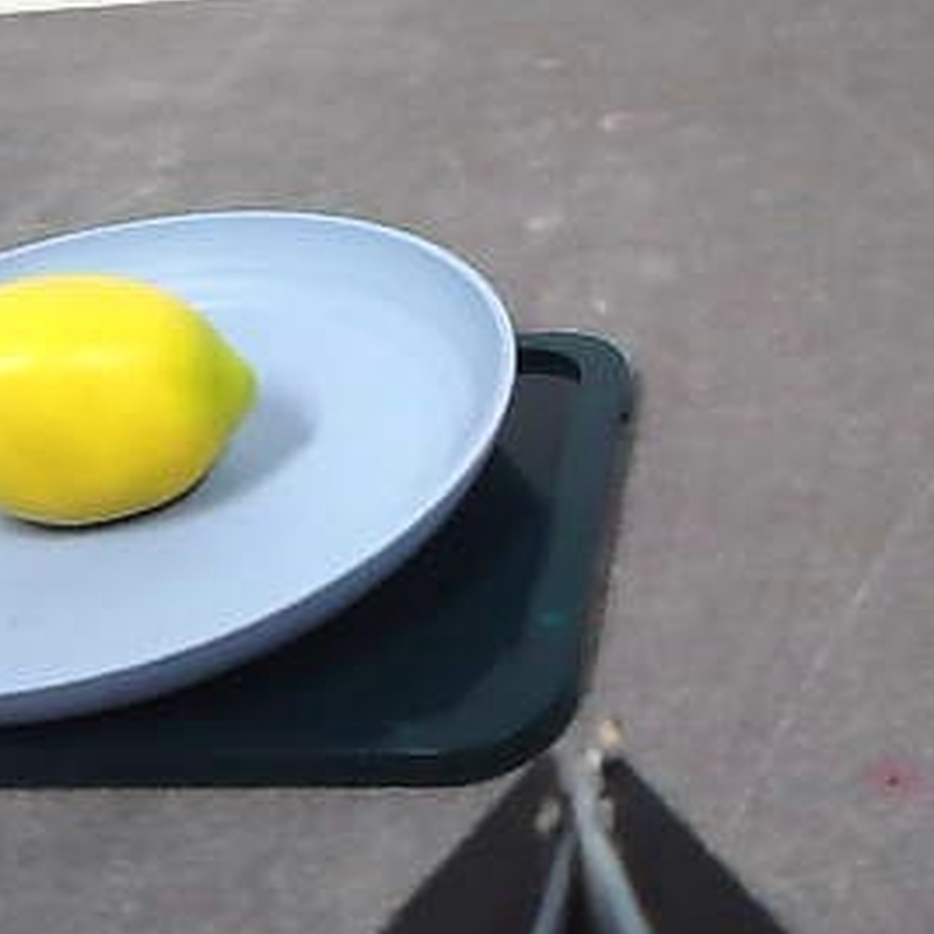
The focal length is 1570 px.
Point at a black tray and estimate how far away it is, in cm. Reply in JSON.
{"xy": [446, 680], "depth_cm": 31.3}
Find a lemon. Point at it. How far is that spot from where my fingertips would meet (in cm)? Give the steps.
Where the fingertips would meet: pixel (589, 870), depth ≈ 12.3 cm
Lemon: pixel (71, 400), depth ≈ 34.0 cm
Forward = object depth − fingertip depth = 34.0 − 12.3 = 21.7 cm
Right of the fingertips ≈ -11.0 cm
Down from the fingertips ≈ -4.9 cm
Distance = √(forward² + right² + down²) = √(21.7² + (-11.0)² + (-4.9)²) = 24.8 cm
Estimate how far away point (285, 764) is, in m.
0.30
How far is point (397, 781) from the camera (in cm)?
29.8
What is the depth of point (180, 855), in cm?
29.0
